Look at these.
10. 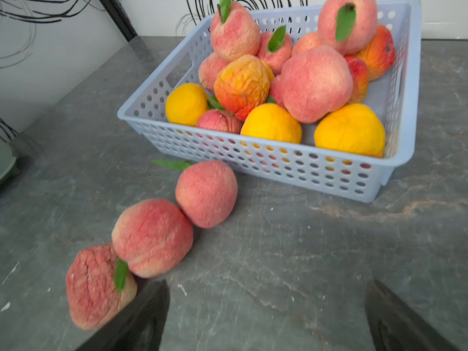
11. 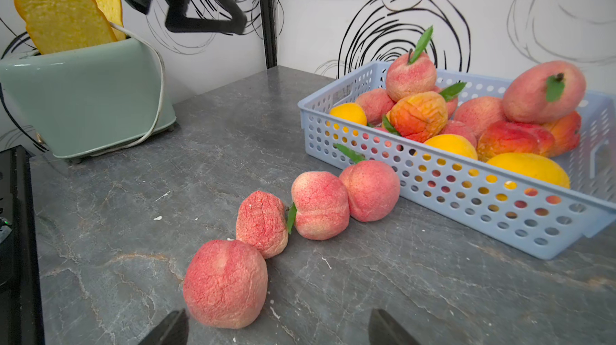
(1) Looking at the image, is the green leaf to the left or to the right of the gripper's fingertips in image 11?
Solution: right
